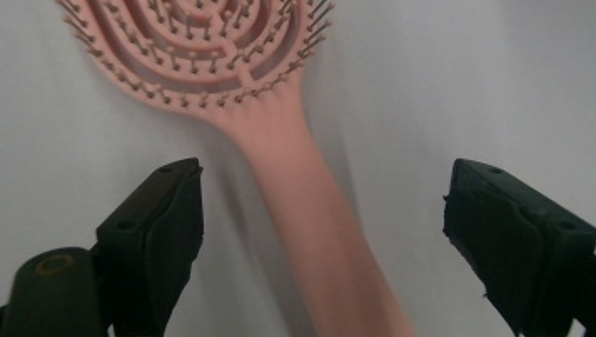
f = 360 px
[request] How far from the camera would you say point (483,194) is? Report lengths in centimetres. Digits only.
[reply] 8.4
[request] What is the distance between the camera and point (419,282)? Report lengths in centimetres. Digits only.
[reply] 15.1
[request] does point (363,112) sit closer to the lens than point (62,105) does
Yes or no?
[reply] no
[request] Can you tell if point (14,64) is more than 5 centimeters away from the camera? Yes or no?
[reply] yes
